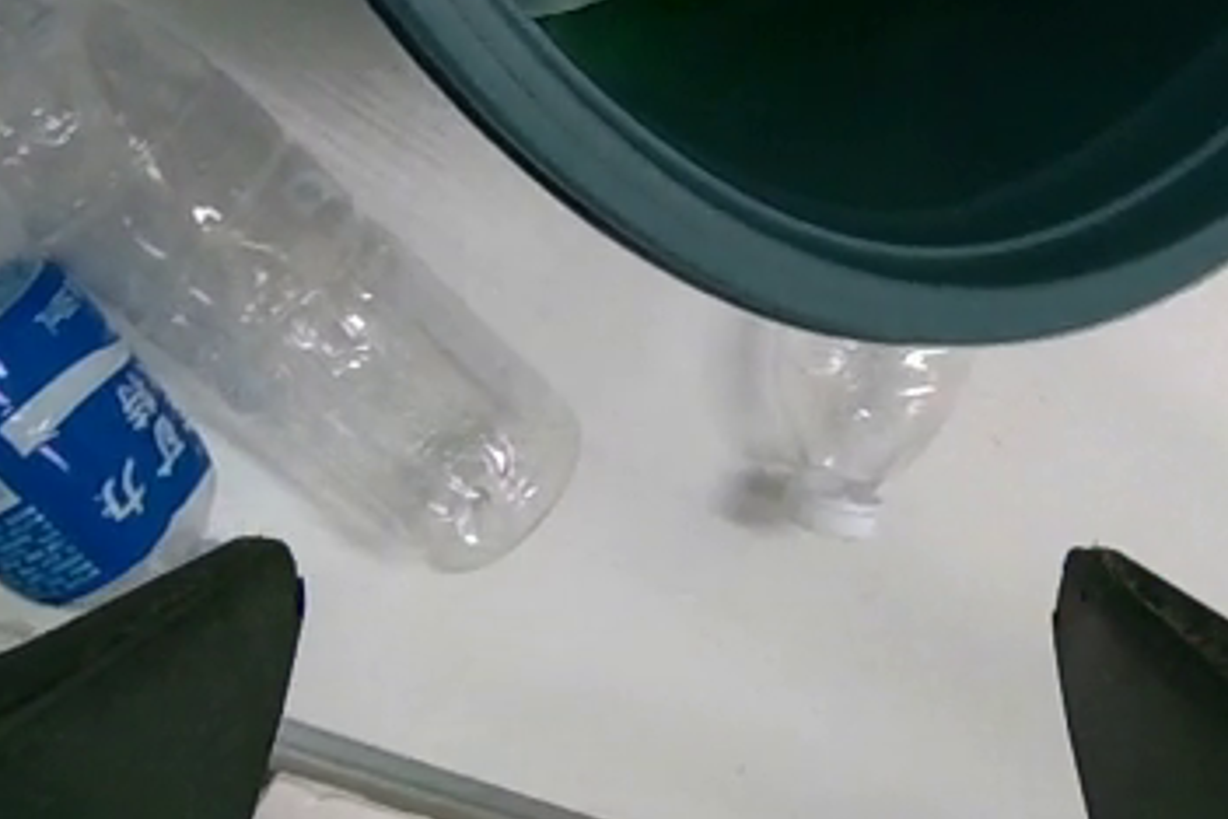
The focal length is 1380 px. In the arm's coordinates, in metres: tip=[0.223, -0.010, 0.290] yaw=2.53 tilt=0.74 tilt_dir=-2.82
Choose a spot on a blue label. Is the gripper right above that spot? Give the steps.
Blue label: at (40, 449)
Where the gripper would land: (268, 233)
Gap right in the picture ≈ -0.059 m
Gap up in the picture ≈ -0.046 m
Picture right, in the arm's axes = (cos(yaw), sin(yaw)) = (cos(2.53), sin(2.53)) = (-0.819, 0.574)
Picture up, in the arm's axes = (-sin(yaw), cos(yaw)) = (-0.574, -0.819)
Move = gap right * picture right + gap up * picture up = -0.059 * (-0.819, 0.574) + (-0.046) * (-0.574, -0.819) = (0.075, 0.004) m
New position = tip + move = (0.223, -0.010) + (0.075, 0.004) = (0.298, -0.006) m
Distance to move = sqrt(0.075^2 + 0.004^2) = 0.075 m
Lined up (within 0.02 m)? 0.075 >= 0.02, so no
